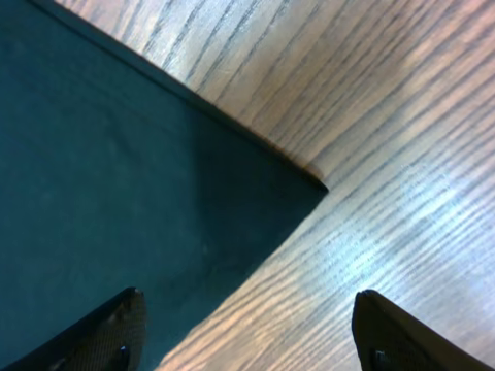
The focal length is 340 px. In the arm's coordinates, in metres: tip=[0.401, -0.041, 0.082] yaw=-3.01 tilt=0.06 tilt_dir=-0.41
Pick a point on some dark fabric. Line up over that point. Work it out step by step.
Dark fabric: pixel (101, 190)
Spot straight below the gripper: (257, 182)
Gap right in the image ≈ -0.088 m
Gap up in the image ≈ -0.008 m
Image right, in the arm's axes = (cos(yaw), sin(yaw)) = (cos(-3.01), sin(-3.01)) = (-0.991, -0.131)
Image up, in the arm's axes = (-sin(yaw), cos(yaw)) = (0.131, -0.991)
Move = gap right × image right + gap up × image up = -0.088 × (-0.991, -0.131) + (-0.008) × (0.131, -0.991) = (0.086, 0.019) m
Target = tip + move = (0.401, -0.041) + (0.086, 0.019) = (0.487, -0.022) m
Distance to move = √(0.086² + 0.019²) = 0.088 m
Lined up already (within 0.02 m)? 0.088 ≥ 0.02, so no
